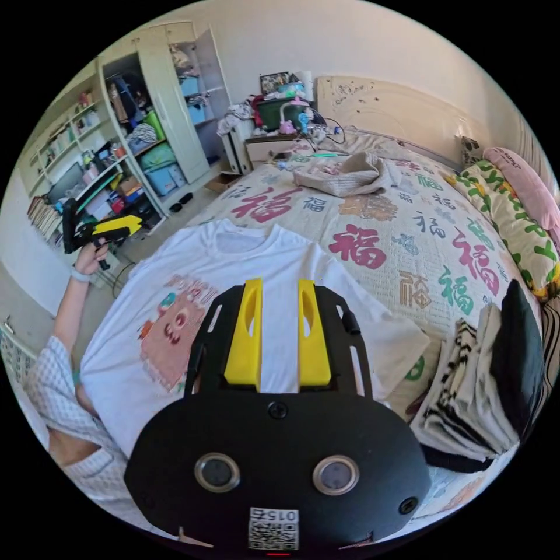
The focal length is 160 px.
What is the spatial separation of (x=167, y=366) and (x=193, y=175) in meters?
2.206

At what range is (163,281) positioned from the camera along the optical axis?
363 mm

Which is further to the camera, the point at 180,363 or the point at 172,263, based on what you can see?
the point at 172,263

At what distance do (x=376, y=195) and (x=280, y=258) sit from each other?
39.6 cm

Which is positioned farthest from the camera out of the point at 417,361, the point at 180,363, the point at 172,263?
the point at 172,263

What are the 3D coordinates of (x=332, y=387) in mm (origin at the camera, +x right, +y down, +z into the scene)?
(21, 41, 57)

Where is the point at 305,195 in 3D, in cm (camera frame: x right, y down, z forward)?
(7.5, -27.2, 45.9)

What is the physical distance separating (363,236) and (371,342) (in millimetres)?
239

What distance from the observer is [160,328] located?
0.949ft

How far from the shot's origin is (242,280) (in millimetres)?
323

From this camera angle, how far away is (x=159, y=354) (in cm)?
25.7

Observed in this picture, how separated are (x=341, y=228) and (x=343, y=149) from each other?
0.792 meters

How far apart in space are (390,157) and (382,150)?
60mm

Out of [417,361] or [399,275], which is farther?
[399,275]

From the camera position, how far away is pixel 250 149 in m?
1.170

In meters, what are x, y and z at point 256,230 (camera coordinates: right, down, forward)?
(-0.060, -0.136, 0.396)

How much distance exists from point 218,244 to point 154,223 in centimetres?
170.3

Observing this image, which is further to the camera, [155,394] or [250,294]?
[155,394]

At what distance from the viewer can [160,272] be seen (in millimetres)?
386

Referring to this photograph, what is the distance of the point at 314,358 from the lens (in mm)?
66

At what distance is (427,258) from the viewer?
0.918 feet

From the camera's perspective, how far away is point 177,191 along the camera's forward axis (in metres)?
1.559

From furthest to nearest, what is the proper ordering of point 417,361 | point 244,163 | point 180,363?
point 244,163, point 180,363, point 417,361
